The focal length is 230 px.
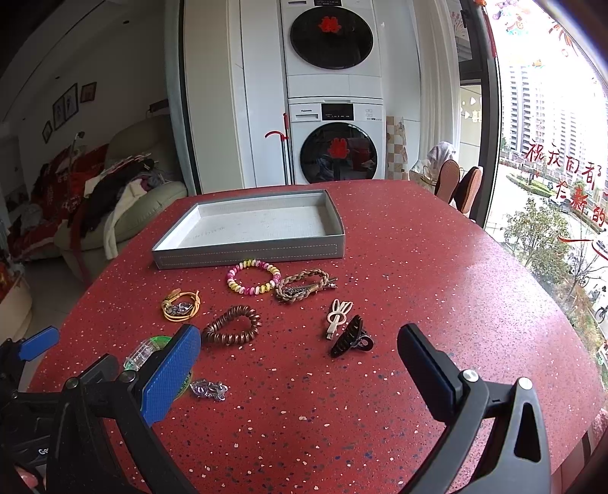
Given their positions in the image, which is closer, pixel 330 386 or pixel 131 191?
pixel 330 386

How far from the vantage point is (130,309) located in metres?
0.257

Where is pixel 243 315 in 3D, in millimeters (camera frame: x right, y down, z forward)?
(-54, 56, 222)

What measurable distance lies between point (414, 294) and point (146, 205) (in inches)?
45.33

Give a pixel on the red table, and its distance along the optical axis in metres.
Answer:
[437, 273], 0.275 metres

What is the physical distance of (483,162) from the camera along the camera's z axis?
2.863 ft

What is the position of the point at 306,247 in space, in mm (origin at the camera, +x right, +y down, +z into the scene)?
(11, -16, 310)

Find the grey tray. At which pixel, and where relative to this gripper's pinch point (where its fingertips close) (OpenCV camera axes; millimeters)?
(249, 255), offset (-67, -41, 187)

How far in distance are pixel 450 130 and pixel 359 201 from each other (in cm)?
102.1

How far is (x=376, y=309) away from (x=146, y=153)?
1.642 metres

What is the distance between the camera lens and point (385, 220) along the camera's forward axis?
41.8 cm

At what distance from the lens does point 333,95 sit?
1.138 metres

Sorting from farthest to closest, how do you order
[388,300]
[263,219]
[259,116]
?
1. [259,116]
2. [263,219]
3. [388,300]

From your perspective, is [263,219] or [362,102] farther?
[362,102]

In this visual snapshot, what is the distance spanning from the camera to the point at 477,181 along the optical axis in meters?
0.817

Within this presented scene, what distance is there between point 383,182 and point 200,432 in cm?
69.6

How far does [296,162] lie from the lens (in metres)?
1.386

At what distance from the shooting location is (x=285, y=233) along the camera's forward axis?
388 mm

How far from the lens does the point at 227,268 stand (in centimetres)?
32.4
